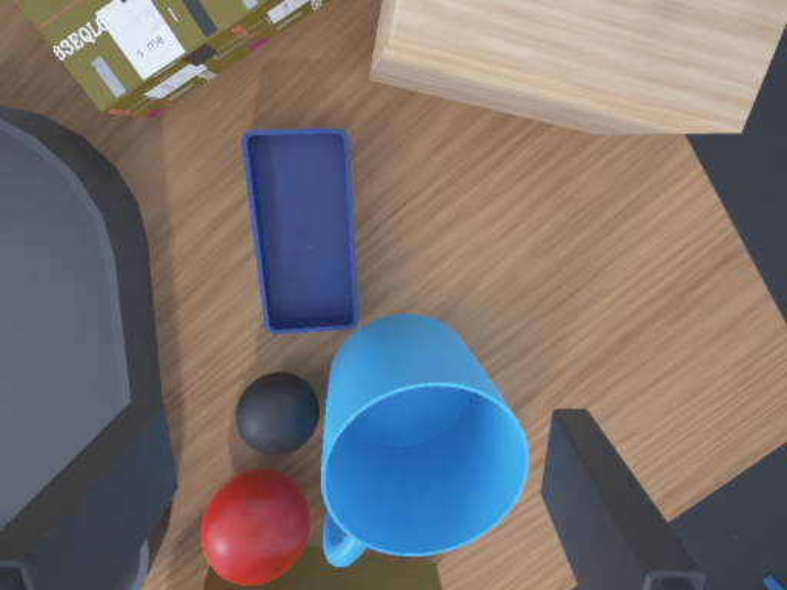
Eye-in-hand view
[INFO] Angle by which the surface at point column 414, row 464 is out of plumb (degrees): 2 deg
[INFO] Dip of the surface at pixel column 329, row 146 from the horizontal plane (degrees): 0 deg
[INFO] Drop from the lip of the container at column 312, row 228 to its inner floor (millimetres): 13 millimetres
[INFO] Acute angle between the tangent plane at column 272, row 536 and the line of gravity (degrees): 52 deg
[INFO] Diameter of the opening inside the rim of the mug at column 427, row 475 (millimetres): 80 millimetres
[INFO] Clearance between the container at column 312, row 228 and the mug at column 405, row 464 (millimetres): 7 millimetres
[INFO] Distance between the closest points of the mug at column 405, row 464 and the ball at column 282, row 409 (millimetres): 3 millimetres
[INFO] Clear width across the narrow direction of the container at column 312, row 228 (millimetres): 40 millimetres
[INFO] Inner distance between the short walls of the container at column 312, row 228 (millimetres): 86 millimetres
